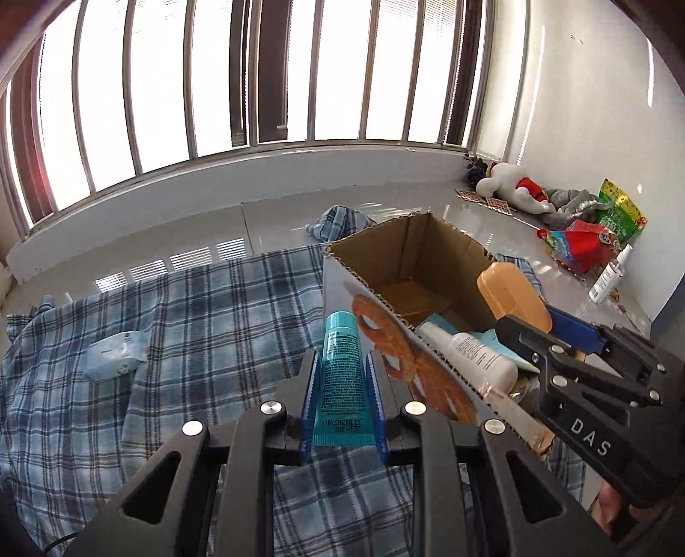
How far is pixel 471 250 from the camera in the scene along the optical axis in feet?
0.745

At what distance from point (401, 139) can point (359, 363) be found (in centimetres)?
60.6

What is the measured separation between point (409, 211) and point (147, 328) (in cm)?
46.0

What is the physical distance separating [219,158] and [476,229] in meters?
0.507

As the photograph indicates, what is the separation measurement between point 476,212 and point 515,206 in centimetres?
16.1

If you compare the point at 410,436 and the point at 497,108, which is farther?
the point at 497,108

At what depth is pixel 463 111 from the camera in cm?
64.9

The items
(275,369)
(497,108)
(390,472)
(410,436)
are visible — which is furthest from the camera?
(497,108)

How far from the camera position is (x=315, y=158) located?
1.511 feet

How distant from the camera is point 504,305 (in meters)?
0.142

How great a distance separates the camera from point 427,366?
0.144 metres

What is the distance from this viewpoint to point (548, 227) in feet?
1.680

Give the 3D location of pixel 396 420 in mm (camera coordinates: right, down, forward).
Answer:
(17, 40, 72)

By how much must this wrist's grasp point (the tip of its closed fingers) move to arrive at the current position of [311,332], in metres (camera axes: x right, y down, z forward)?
(-0.030, 0.008, 0.126)

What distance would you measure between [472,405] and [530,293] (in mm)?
84

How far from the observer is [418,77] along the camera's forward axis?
445 millimetres

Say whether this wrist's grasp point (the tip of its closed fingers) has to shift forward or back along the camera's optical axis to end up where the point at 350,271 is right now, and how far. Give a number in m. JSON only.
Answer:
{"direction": "forward", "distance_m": 0.048}

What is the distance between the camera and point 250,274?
0.993 feet

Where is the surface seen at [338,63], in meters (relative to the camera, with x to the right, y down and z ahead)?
(-0.008, -0.445, 0.377)

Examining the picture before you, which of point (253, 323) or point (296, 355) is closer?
point (296, 355)

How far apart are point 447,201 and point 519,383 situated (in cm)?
47.5

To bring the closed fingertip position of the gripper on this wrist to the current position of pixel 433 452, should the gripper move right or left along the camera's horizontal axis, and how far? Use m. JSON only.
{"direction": "right", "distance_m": 0.024}

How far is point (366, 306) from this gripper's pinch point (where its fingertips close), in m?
0.053

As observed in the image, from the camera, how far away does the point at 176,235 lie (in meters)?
0.378

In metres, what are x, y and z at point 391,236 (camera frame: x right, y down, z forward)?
(0.048, -0.051, 0.247)

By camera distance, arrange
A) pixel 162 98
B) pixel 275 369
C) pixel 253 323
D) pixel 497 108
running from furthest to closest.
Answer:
1. pixel 497 108
2. pixel 162 98
3. pixel 253 323
4. pixel 275 369

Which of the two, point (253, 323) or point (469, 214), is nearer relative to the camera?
point (253, 323)
